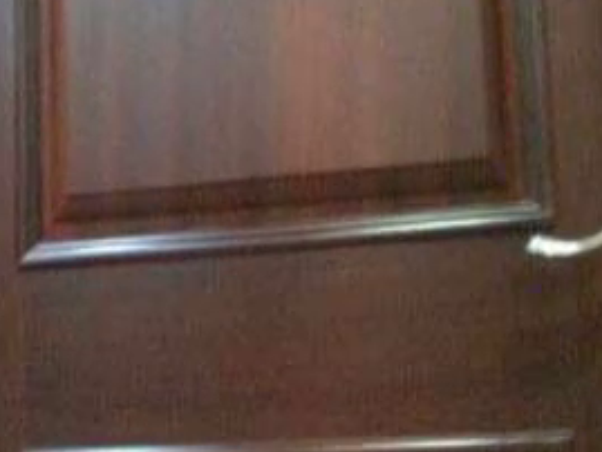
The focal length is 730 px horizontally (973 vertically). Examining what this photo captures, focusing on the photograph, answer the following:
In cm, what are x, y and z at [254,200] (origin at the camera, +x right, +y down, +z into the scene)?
(-4.3, -1.6, 61.9)

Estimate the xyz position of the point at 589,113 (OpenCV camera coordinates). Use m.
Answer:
(0.222, -0.066, 0.633)

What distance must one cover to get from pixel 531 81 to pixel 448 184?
0.09 meters

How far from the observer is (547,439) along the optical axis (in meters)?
0.60

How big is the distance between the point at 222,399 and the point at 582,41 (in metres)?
0.36

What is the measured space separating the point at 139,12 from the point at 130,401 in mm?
258

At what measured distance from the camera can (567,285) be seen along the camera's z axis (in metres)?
0.62

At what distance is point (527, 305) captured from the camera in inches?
24.19

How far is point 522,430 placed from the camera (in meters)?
0.60

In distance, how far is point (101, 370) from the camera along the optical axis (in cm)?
60.1

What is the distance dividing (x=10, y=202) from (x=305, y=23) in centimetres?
28.5

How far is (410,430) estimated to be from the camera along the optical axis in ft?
1.98

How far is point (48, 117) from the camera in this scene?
62.2 cm

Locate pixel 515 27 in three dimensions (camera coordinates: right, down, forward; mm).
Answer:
(168, -120, 639)

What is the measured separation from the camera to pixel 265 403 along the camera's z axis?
23.70 inches

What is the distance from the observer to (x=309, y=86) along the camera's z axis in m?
0.63

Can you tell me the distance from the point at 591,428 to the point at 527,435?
0.156 feet

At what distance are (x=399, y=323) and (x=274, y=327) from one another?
101 millimetres
